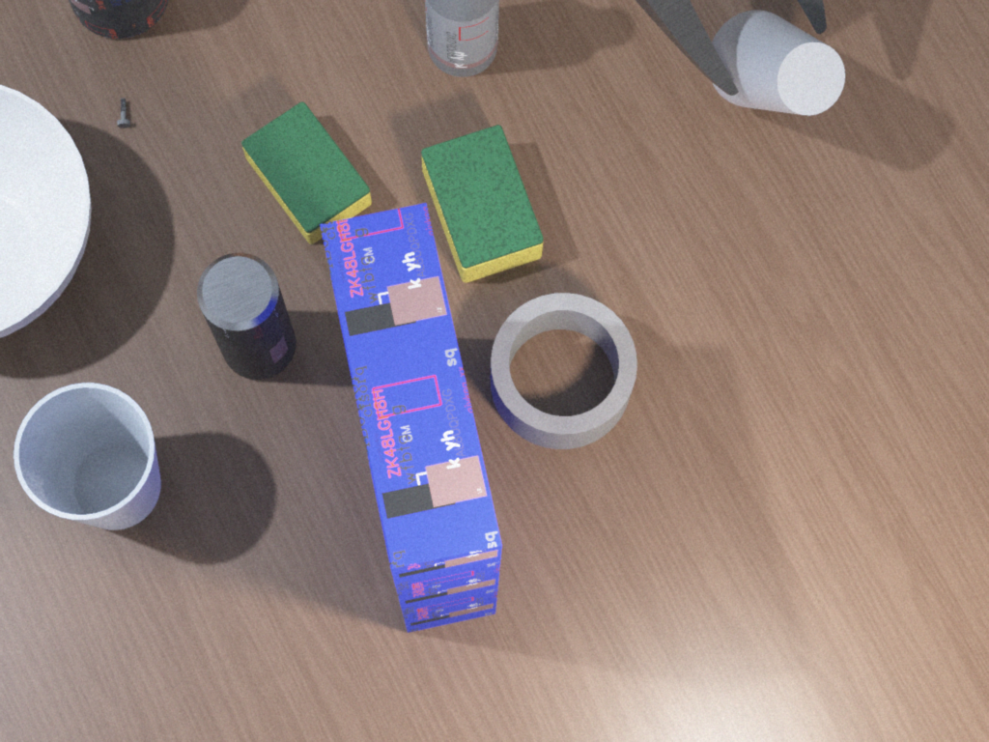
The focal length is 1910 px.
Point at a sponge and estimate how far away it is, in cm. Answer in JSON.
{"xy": [306, 171], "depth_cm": 136.3}
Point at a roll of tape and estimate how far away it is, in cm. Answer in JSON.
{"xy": [579, 321], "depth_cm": 134.0}
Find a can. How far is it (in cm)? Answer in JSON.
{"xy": [247, 315], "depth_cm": 122.8}
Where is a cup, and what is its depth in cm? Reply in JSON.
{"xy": [777, 65], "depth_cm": 127.5}
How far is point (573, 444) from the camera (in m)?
1.333
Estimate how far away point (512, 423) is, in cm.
133.0
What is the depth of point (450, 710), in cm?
129.7
